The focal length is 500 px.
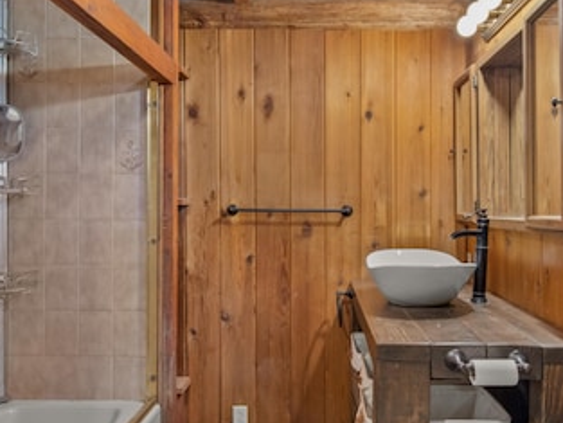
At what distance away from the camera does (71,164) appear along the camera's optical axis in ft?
7.34

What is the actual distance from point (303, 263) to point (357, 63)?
98cm

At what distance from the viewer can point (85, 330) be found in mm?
2257

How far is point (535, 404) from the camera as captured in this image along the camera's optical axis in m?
1.25

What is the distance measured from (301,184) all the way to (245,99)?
1.57 ft

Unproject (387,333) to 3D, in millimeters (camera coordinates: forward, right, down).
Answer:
(1318, 282, 319)

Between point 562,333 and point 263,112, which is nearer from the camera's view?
point 562,333

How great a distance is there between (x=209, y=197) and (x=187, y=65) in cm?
63

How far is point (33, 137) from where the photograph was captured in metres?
2.25

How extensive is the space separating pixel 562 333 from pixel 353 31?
1589 mm

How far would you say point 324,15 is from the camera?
7.59 ft

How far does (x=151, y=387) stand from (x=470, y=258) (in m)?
1.50

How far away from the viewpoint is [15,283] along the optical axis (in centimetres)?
224

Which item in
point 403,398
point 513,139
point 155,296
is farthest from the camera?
point 155,296

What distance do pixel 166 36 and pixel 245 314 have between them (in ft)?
4.24

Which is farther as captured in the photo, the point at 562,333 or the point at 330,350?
the point at 330,350

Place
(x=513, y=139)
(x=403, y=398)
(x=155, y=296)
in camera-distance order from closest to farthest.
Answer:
(x=403, y=398)
(x=513, y=139)
(x=155, y=296)

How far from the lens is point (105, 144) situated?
222cm

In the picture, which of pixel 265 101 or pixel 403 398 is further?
pixel 265 101

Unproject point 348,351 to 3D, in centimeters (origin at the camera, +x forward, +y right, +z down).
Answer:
(237, 32, 65)

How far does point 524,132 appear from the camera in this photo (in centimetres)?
162

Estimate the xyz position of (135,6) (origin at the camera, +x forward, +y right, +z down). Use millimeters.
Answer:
(2210, -640, -912)

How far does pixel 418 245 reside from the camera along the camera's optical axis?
7.68ft
